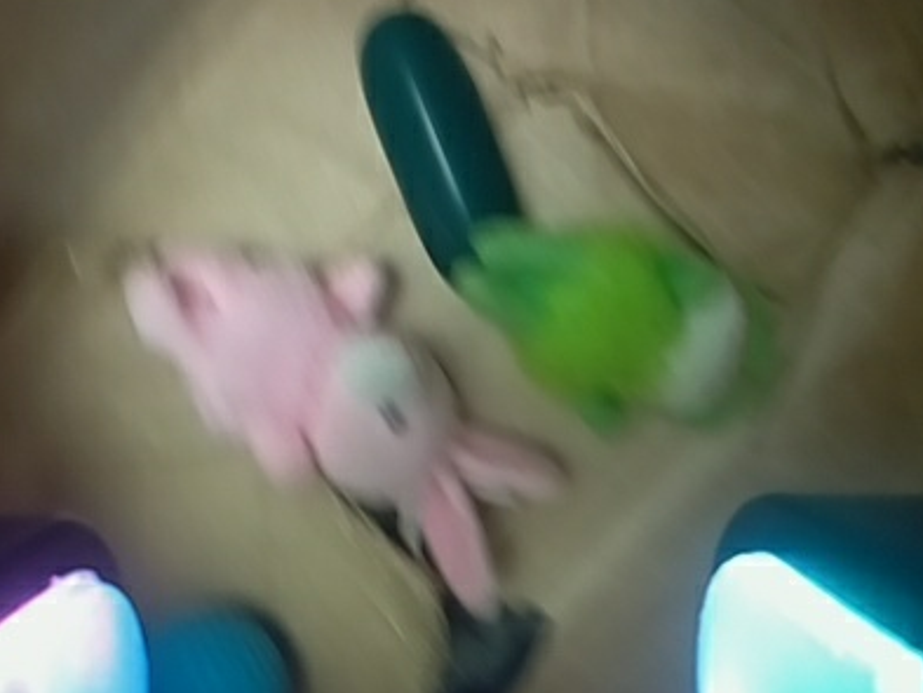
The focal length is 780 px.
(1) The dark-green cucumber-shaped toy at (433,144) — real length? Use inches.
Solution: Around 2 inches.
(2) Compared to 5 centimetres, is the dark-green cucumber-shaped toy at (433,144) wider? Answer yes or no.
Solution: No.
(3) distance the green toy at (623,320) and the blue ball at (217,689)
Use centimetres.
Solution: Around 13 centimetres.
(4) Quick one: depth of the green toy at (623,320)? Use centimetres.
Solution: Around 17 centimetres.
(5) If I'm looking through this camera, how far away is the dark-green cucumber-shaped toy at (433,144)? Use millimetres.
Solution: Around 179 millimetres.
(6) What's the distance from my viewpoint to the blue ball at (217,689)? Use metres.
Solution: Around 0.18 metres.
